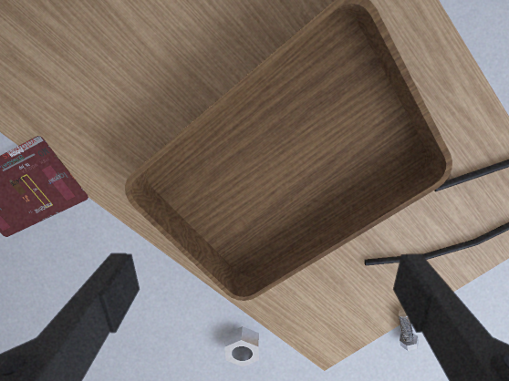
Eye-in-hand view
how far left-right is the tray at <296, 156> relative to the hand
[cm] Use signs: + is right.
+2

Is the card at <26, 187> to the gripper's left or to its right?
left

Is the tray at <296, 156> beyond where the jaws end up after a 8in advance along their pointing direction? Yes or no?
no

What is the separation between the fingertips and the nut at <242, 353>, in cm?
23

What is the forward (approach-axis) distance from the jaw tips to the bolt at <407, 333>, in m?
0.12

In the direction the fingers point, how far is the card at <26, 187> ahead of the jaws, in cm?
13

